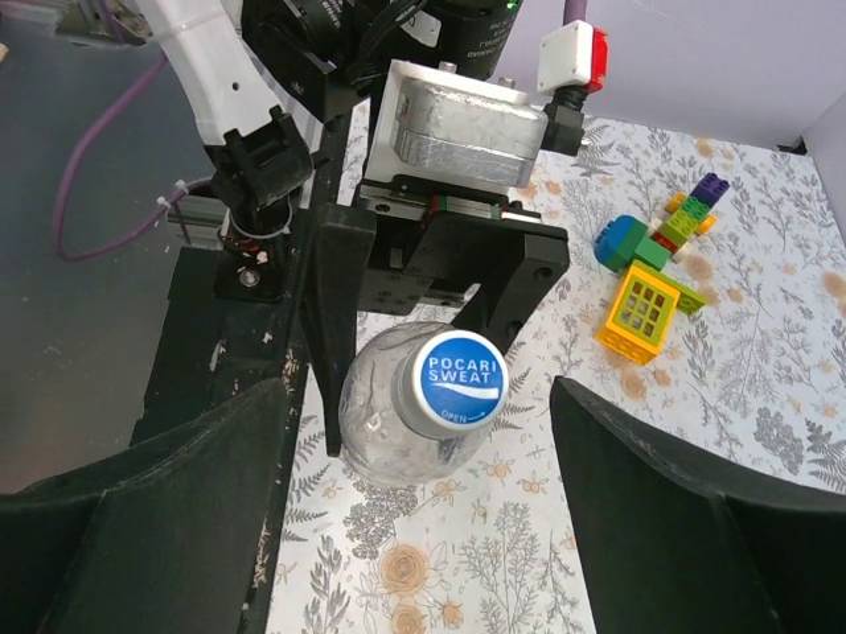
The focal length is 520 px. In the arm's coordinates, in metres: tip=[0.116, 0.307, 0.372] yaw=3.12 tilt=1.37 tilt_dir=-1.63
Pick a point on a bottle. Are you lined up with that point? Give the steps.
Bottle: pixel (424, 395)
Where the gripper would land if lowered vertically: (418, 389)
Gap right in the picture ≈ 0.001 m
Gap up in the picture ≈ -0.003 m
Picture right, in the arm's axes = (cos(yaw), sin(yaw)) = (cos(3.12), sin(3.12)) = (-1.000, 0.022)
Picture up, in the arm's axes = (-sin(yaw), cos(yaw)) = (-0.022, -1.000)
Move = gap right × picture right + gap up × picture up = 0.001 × (-1.000, 0.022) + (-0.003) × (-0.022, -1.000) = (-0.001, 0.003) m
Goal = tip + move = (0.116, 0.307) + (-0.001, 0.003) = (0.115, 0.310) m
Length of the move = √((-0.001)² + 0.003²) = 0.003 m
Lined up (within 0.02 m)? 0.003 < 0.02, so yes
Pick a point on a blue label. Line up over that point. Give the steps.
Blue label: pixel (463, 377)
Where the gripper would land if lowered vertically: (418, 389)
Gap right in the picture ≈ 0.012 m
Gap up in the picture ≈ 0.002 m
Picture right, in the arm's axes = (cos(yaw), sin(yaw)) = (cos(3.12), sin(3.12)) = (-1.000, 0.022)
Picture up, in the arm's axes = (-sin(yaw), cos(yaw)) = (-0.022, -1.000)
Move = gap right × picture right + gap up × picture up = 0.012 × (-1.000, 0.022) + 0.002 × (-0.022, -1.000) = (-0.012, -0.002) m
Goal = tip + move = (0.116, 0.307) + (-0.012, -0.002) = (0.104, 0.305) m
Length of the move = √((-0.012)² + (-0.002)²) = 0.012 m
Already lined up (within 0.02 m)? 0.012 < 0.02, so yes
